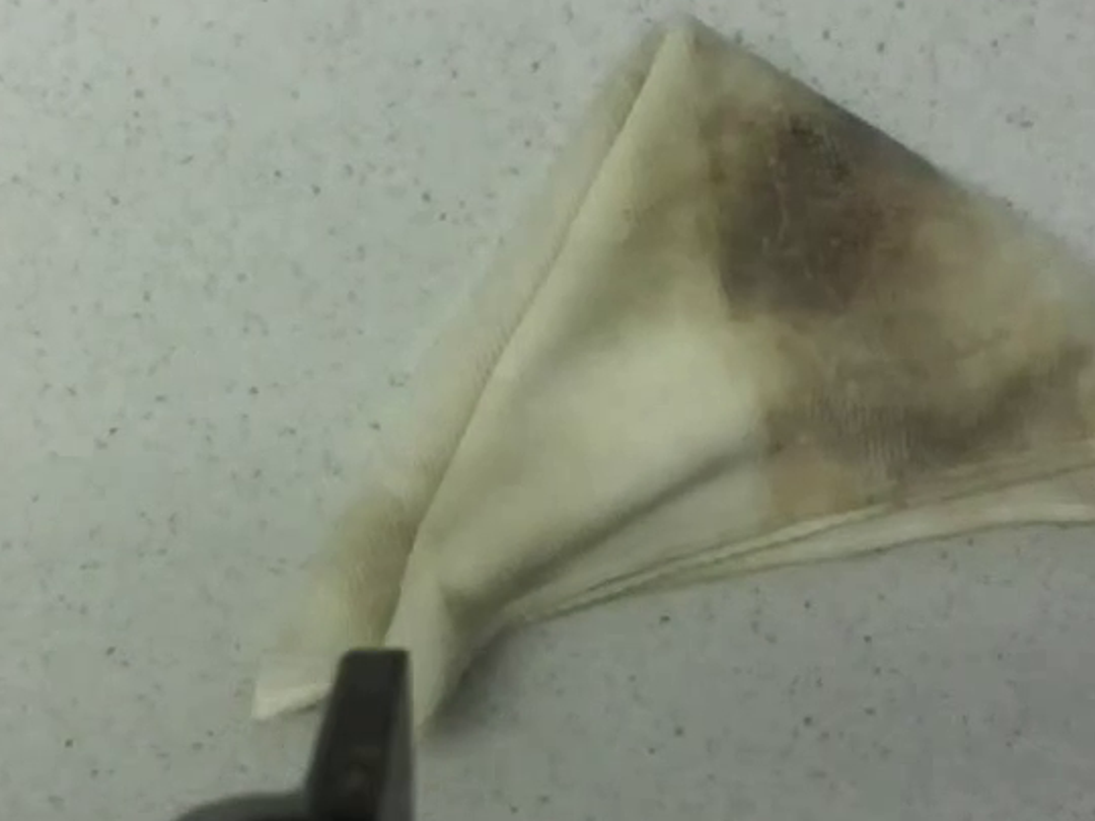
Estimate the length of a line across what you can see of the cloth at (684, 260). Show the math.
True span ≈ 13.5 cm
Opposite edges: (630, 60), (768, 567)
Span in the image = sqrt((768 - 630)^2 + (567 - 60)^2) = 525 px
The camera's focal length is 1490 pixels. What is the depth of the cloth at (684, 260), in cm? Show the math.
Depth = focal length * true span / span in the image = 1490 * 13.5 / 525 = 38.3 cm
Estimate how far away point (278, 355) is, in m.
0.377
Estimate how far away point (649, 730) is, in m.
0.417
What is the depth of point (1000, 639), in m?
0.411
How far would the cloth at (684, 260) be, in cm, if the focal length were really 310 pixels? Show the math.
Depth = focal length * true span / span in the image = 310 * 13.5 / 525 = 8.0 cm
